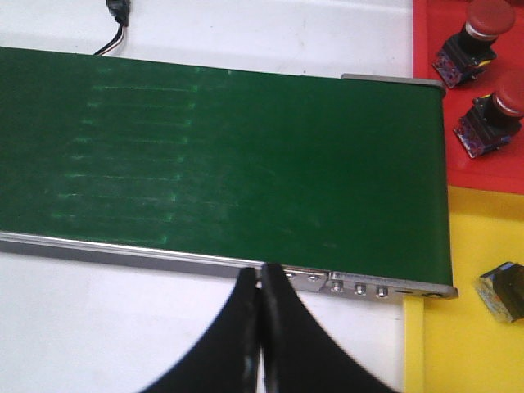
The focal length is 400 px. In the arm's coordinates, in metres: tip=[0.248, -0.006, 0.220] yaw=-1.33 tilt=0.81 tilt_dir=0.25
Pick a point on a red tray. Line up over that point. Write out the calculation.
Red tray: pixel (497, 171)
Where the gripper would land: (273, 341)
Offset right in the picture: about 0.197 m
Offset up in the picture: about 0.138 m
Picture right, in the arm's axes = (cos(yaw), sin(yaw)) = (cos(-1.33), sin(-1.33)) = (0.238, -0.971)
Picture up, in the arm's axes = (-sin(yaw), cos(yaw)) = (0.971, 0.238)
Move = offset right * picture right + offset up * picture up = 0.197 * (0.238, -0.971) + 0.138 * (0.971, 0.238) = (0.181, -0.158) m
Target = tip + move = (0.248, -0.006) + (0.181, -0.158) = (0.429, -0.164) m
Distance to move = sqrt(0.181^2 + (-0.158)^2) = 0.240 m
Lined up to begin with (within 0.02 m)? 0.240 >= 0.02, so no
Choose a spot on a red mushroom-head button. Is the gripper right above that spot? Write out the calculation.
Red mushroom-head button: pixel (492, 16)
Where the gripper would land: (273, 341)
Offset right in the picture: about 0.180 m
Offset up in the picture: about 0.234 m
Picture right, in the arm's axes = (cos(yaw), sin(yaw)) = (cos(-1.33), sin(-1.33)) = (0.238, -0.971)
Picture up, in the arm's axes = (-sin(yaw), cos(yaw)) = (0.971, 0.238)
Move = offset right * picture right + offset up * picture up = 0.180 * (0.238, -0.971) + 0.234 * (0.971, 0.238) = (0.270, -0.119) m
Target = tip + move = (0.248, -0.006) + (0.270, -0.119) = (0.518, -0.125) m
Distance to move = sqrt(0.270^2 + (-0.119)^2) = 0.295 m
Lined up (within 0.02 m)? 0.295 >= 0.02, so no
